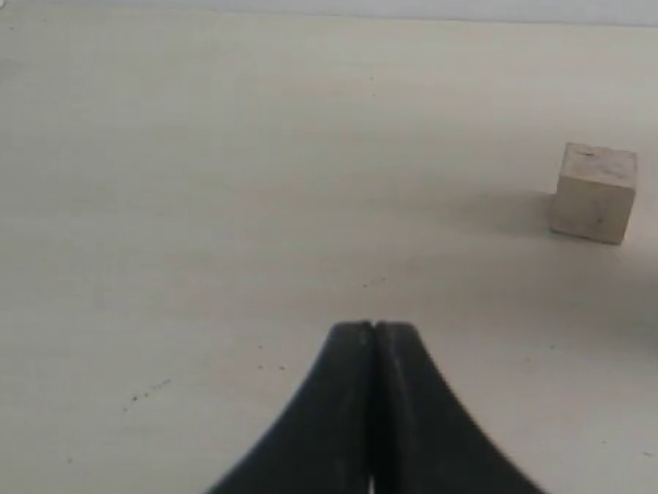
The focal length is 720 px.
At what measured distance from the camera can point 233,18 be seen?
650mm

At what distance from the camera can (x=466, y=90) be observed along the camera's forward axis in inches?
21.33

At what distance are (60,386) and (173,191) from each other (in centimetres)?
14.7

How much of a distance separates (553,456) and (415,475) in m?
0.251

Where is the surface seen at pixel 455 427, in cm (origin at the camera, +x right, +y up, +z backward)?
(1.5, -2.1, -8.6)

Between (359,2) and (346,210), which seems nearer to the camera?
(346,210)

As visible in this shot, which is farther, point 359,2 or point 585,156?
point 359,2

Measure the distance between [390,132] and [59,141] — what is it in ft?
0.733

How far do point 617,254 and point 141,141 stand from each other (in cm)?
31.2

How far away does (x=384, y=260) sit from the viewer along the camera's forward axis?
1.299 feet

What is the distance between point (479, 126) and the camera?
501 mm

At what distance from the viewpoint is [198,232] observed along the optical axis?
1.373 feet

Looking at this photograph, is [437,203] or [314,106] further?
[314,106]

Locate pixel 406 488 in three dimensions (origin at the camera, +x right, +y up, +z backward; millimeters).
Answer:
(8, -24, -74)

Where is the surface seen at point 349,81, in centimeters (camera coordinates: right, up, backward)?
(1.6, 13.0, -55.6)

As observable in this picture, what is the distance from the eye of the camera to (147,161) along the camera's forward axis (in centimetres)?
47.4

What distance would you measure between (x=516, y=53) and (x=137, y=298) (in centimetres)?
38.1

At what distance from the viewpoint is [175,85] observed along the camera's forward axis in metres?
0.553

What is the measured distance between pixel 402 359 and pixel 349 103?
1.454 feet

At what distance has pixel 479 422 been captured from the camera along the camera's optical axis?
1.039 ft

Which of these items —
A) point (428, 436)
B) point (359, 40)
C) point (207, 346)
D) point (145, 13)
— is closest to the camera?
point (428, 436)

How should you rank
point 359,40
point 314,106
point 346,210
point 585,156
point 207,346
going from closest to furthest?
1. point 207,346
2. point 585,156
3. point 346,210
4. point 314,106
5. point 359,40

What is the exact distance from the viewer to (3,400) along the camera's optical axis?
335 mm
